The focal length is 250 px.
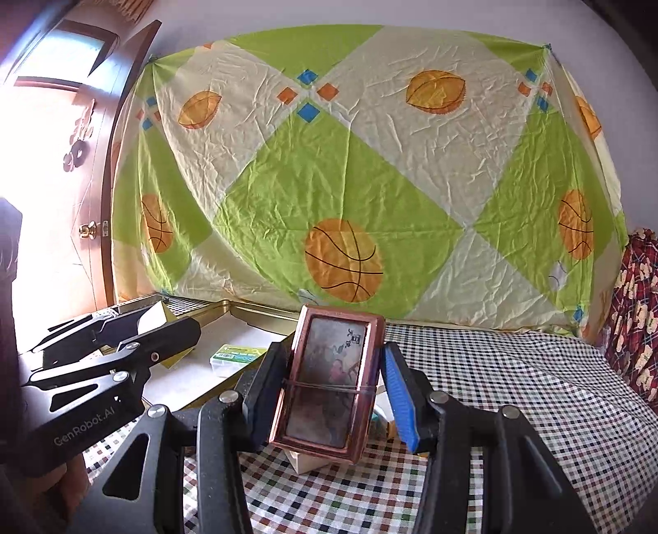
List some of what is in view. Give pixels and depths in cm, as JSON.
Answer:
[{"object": "tin", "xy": [254, 312], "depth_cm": 44.8}, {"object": "copper-framed box", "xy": [329, 381], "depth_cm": 10.6}, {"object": "small green-labelled box", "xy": [234, 357], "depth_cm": 29.4}]

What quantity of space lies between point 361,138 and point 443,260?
0.281m

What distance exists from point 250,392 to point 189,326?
0.076m

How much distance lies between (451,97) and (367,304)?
1.553 feet

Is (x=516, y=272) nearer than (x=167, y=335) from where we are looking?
No

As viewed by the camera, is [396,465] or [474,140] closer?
[396,465]

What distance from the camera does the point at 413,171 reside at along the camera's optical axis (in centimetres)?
42.3

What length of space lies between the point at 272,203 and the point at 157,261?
0.374m

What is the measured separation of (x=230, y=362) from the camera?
0.930ft

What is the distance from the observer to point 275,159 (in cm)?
46.2

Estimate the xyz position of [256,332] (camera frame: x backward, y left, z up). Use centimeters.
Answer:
(-43.2, 13.6, -9.0)

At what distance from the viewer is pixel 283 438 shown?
9.7cm

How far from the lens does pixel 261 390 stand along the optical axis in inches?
3.19

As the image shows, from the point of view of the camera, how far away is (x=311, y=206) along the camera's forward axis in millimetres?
469

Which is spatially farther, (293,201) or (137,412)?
(293,201)

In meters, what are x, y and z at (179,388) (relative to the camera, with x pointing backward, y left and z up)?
(-0.244, 0.184, -0.128)

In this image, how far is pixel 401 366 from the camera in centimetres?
9.5

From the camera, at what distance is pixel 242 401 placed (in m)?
0.075
